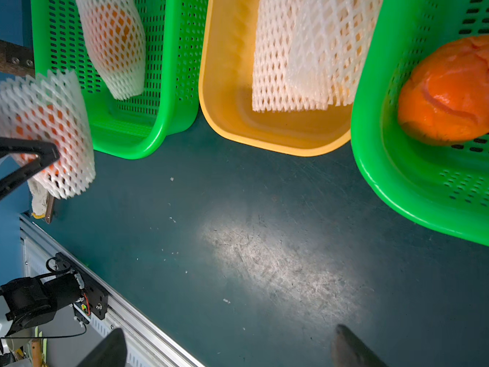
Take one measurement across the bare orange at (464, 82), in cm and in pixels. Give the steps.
True size: about 5.9 cm
Edge pixels: (450, 42), (484, 134)
Size in the image = sqrt((484 - 450)^2 + (134 - 42)^2) = 98 px
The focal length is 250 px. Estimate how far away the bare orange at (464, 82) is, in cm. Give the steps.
Depth = focal length * true size / size in the image = 250 * 5.9 / 98 = 15.1 cm
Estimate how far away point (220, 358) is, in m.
0.386
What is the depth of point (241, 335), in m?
0.357
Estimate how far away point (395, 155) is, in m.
0.165
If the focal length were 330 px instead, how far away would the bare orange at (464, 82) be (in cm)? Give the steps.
Depth = focal length * true size / size in the image = 330 * 5.9 / 98 = 19.9 cm
